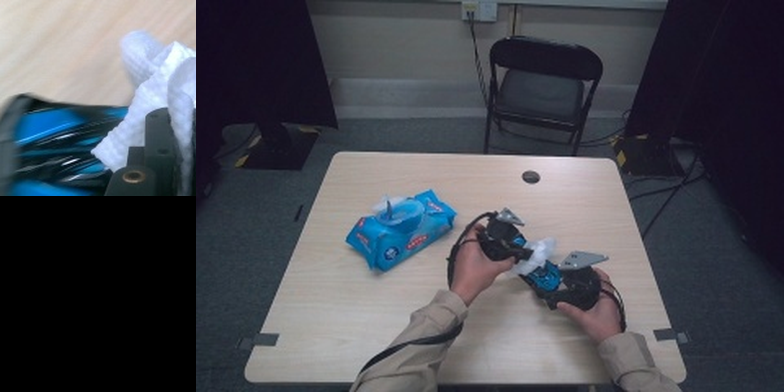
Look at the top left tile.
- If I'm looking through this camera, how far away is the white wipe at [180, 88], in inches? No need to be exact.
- 4 inches
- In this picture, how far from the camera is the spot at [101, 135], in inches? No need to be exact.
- 6 inches
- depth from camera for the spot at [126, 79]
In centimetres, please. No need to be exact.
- 21 centimetres
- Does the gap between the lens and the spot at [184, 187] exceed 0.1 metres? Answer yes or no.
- No
